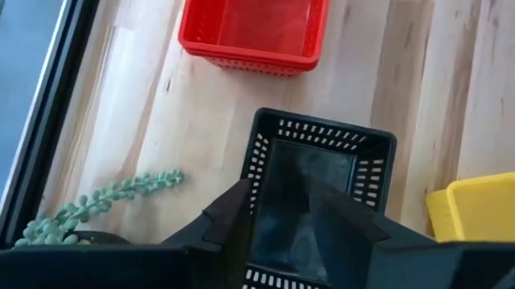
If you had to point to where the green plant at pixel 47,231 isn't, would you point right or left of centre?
right

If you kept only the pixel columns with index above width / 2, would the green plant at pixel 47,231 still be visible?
no

